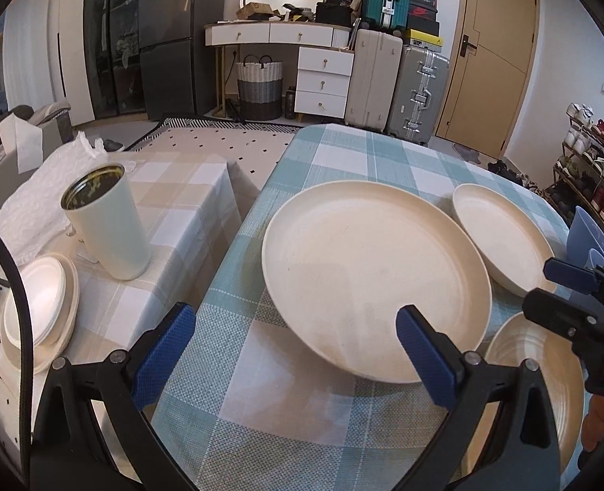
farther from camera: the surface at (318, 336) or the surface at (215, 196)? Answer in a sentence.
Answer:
It's the surface at (215, 196).
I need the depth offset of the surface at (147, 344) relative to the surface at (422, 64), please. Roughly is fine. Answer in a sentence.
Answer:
Depth difference is -50 inches.
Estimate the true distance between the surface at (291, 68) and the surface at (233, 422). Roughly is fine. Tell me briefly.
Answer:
Roughly 91 inches.
